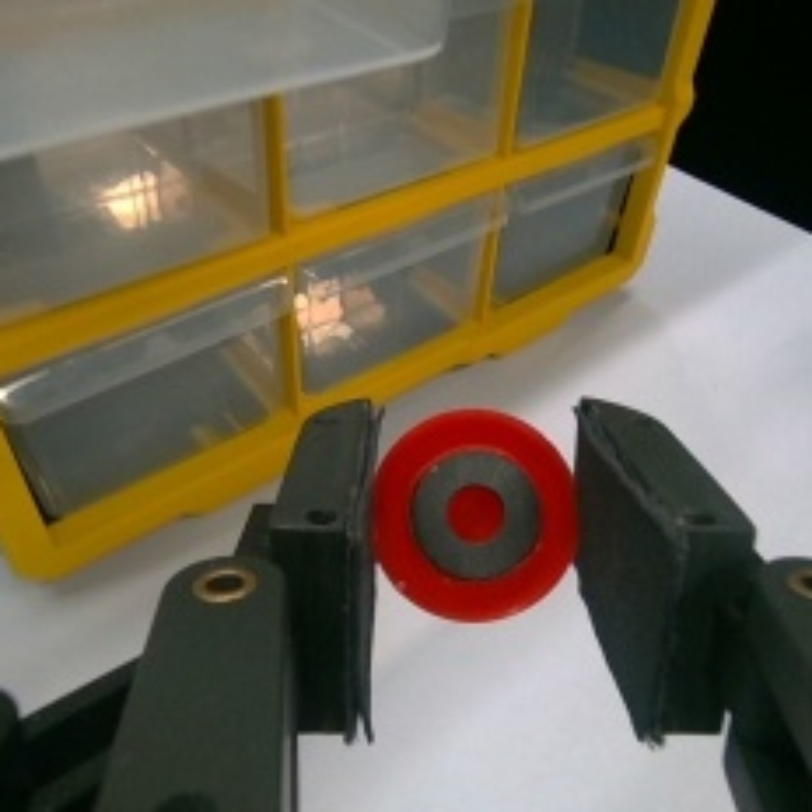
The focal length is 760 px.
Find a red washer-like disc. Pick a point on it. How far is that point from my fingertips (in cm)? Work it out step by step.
Where the fingertips would meet: pixel (461, 470), depth ≈ 11.4 cm
Red washer-like disc: pixel (474, 428), depth ≈ 9.2 cm
Ahead = object depth - fingertip depth = 9.2 - 11.4 = -2.2 cm
Right of the fingertips ≈ 0.0 cm
Down from the fingertips ≈ -0.6 cm
Distance = √(ahead² + right² + down²) = √((-2.2)² + 0.0² + (-0.6)²) = 2.3 cm
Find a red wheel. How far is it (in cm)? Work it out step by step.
Location: (474, 491)
Opposite edges: (474, 411), (474, 621)
Size in pixels = 621 - 411 = 210 px
Actual size ≈ 2.5 cm
Depth = focal length × actual size / size in pixels = 760 × 2.5 / 210 = 9.0 cm
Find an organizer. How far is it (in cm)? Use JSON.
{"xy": [208, 215], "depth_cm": 27.2}
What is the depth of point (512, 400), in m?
0.411
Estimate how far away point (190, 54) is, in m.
0.143
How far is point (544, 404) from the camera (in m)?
0.412
